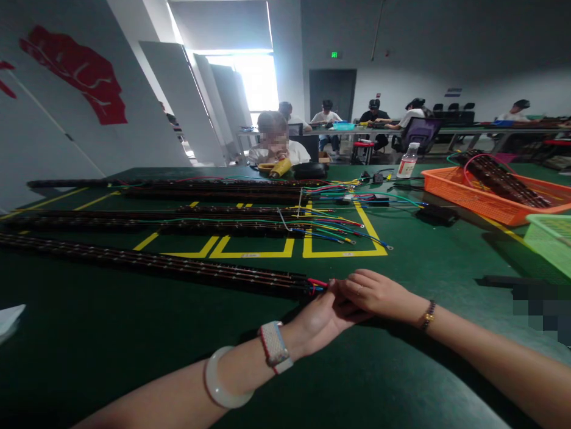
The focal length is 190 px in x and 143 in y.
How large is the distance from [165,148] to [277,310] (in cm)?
180.7

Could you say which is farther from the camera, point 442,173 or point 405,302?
point 442,173

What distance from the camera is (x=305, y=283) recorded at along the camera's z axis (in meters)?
0.333

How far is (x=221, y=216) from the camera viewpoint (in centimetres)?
59.1

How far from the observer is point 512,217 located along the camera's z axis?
1.484 ft

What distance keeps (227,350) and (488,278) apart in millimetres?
466

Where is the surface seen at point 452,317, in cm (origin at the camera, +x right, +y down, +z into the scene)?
(23.3, 19.1, 23.2)

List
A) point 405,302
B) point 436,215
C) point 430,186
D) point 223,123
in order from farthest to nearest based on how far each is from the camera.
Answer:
point 223,123, point 430,186, point 436,215, point 405,302

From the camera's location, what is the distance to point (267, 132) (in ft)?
3.878

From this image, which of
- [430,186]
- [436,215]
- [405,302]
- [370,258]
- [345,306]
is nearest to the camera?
[405,302]

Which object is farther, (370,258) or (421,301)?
(370,258)

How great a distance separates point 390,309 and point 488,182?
0.767 metres

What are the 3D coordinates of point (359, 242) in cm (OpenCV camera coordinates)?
(19.0, 9.4, 46.4)

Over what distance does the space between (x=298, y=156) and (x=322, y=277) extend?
3.881 ft

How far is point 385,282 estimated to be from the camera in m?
0.266

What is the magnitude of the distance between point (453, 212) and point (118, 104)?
1.944m

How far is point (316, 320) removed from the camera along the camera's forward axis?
256 mm

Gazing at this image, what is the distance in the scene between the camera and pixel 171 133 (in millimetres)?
1690

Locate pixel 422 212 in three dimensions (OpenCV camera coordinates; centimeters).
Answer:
(43.0, -0.7, 54.2)

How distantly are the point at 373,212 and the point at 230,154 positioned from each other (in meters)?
3.520

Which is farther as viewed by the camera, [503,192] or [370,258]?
[503,192]

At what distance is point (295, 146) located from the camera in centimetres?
133.0

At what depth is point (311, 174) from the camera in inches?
32.53
